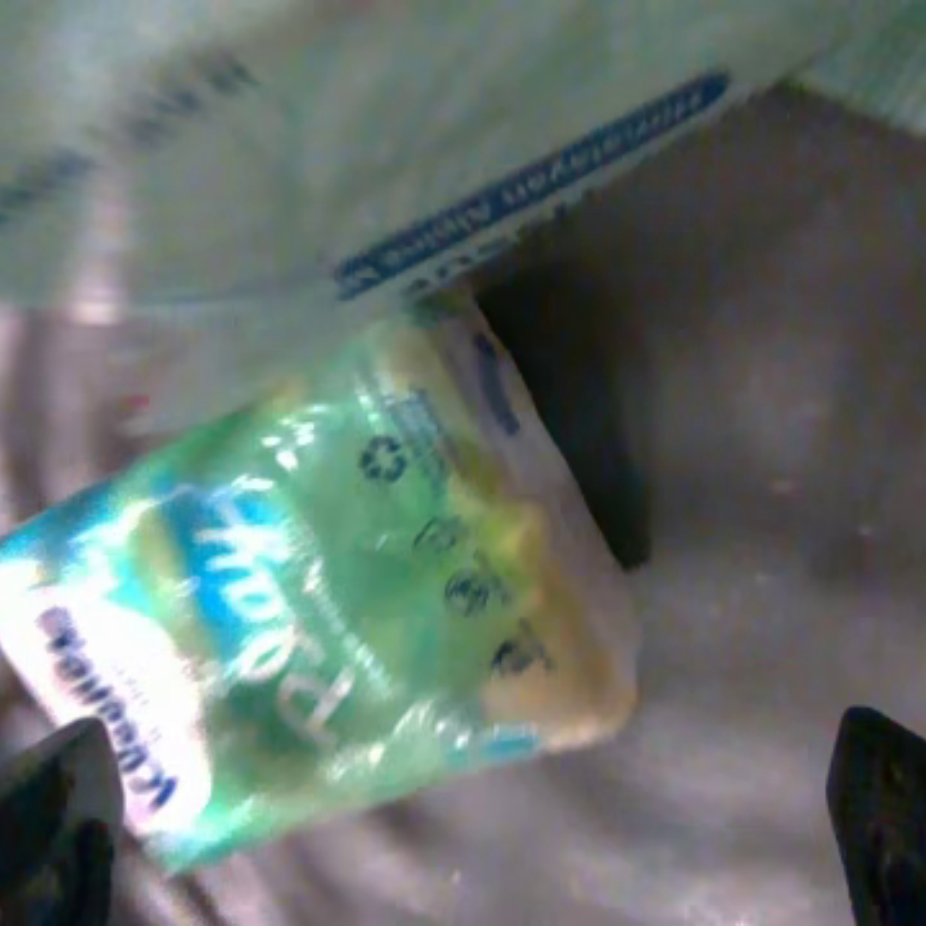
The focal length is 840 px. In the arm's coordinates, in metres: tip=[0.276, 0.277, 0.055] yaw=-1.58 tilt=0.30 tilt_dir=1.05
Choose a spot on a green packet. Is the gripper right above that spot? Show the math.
Green packet: at (320, 603)
Where the gripper would land: (470, 759)
Gap right in the picture ~ -0.015 m
Gap up in the picture ~ 0.020 m
Picture right, in the arm's axes = (cos(yaw), sin(yaw)) = (cos(-1.58), sin(-1.58)) = (-0.009, -1.000)
Picture up, in the arm's axes = (-sin(yaw), cos(yaw)) = (1.000, -0.009)
Move = gap right * picture right + gap up * picture up = -0.015 * (-0.009, -1.000) + 0.020 * (1.000, -0.009) = (0.020, 0.015) m
New position = tip + move = (0.276, 0.277) + (0.020, 0.015) = (0.296, 0.292) m
Distance to move = sqrt(0.020**2 + 0.015**2) = 0.025 m
Lined up (within 0.02 m)? 0.025 >= 0.02, so no
